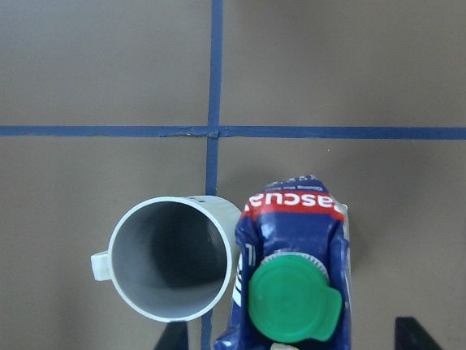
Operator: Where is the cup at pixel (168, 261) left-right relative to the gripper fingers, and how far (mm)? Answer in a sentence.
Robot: The TCP must translate sideways to align with the cup at pixel (168, 261), by 92 millimeters left.
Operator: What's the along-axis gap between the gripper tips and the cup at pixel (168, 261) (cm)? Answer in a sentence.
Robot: The forward distance from the fingertips along the gripper's pointing direction to the cup at pixel (168, 261) is 16.2 centimeters.
